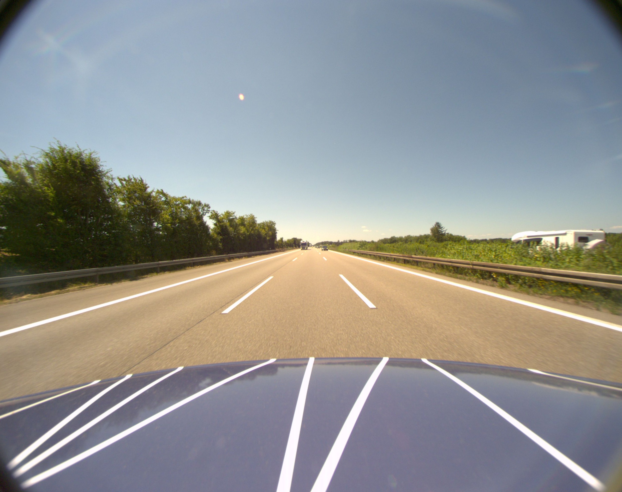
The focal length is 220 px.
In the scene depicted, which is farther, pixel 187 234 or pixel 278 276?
pixel 187 234

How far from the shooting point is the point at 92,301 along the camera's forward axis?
7464mm

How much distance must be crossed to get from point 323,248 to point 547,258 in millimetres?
61765

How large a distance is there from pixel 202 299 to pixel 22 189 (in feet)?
35.7

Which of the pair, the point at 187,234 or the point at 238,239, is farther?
the point at 238,239

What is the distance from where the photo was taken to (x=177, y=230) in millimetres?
20136

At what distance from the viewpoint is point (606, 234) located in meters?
14.3

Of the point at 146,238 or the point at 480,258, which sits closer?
the point at 480,258

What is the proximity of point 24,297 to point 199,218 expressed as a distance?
16.6m

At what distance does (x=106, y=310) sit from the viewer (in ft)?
21.2

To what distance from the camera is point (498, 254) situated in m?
9.28

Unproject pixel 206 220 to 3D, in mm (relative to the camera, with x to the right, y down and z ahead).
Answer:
(-12652, -3287, 26173)

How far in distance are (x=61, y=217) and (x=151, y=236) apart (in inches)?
238

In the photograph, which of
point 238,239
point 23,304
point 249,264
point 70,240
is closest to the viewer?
point 23,304

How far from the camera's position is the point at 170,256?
19021 millimetres

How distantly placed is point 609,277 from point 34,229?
20.0 meters

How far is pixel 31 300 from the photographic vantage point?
7.67 metres

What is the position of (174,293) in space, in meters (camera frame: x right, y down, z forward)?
(-5.24, 1.70, 8.31)

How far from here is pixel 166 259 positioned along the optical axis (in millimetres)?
18495

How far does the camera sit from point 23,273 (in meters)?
10.4

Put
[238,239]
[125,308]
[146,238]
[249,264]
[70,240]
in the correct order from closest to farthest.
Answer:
1. [125,308]
2. [70,240]
3. [146,238]
4. [249,264]
5. [238,239]

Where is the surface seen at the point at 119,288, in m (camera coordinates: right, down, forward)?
(-8.61, 1.79, 9.75)

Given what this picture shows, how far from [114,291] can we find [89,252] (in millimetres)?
6236
